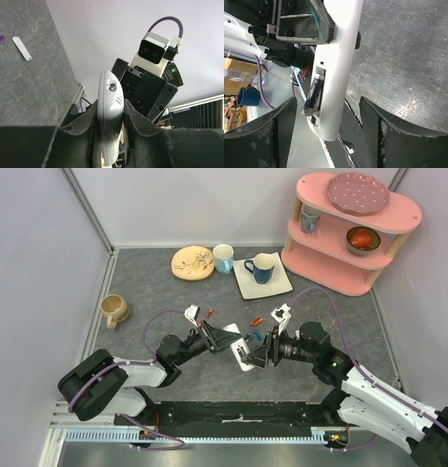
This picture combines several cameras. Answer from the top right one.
Which is further off, the surface at (236, 20) or the remote control seen at (340, 44)?
Answer:
the surface at (236, 20)
How far back from the surface at (245, 20) is the surface at (230, 59) along the optical axis? Report lengths in millimetres. No need to be exact.
Answer:
463 mm
For this image, determine the depth of the surface at (316, 84). Report lengths in millimetres. No need to be exact.
Answer:
143 mm
Work out which of the surface at (429, 33) and the surface at (333, 100) is closer to the camera.
Answer:
the surface at (333, 100)
